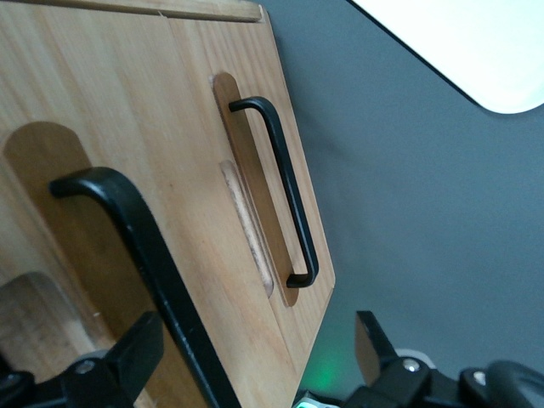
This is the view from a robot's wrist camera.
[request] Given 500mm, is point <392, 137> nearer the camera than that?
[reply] yes
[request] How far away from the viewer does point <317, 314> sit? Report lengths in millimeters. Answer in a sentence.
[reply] I'd estimate 362mm.
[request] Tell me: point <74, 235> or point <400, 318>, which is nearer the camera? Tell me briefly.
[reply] Going with point <74, 235>.
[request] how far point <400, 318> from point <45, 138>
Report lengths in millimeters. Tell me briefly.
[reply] Around 437mm, point to point.
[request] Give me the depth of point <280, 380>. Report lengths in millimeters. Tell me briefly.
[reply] Close to 268mm.
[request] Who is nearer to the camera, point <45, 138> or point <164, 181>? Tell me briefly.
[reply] Should be point <45, 138>.
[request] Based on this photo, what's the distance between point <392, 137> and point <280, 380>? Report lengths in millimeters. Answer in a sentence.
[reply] It comes to 253mm.
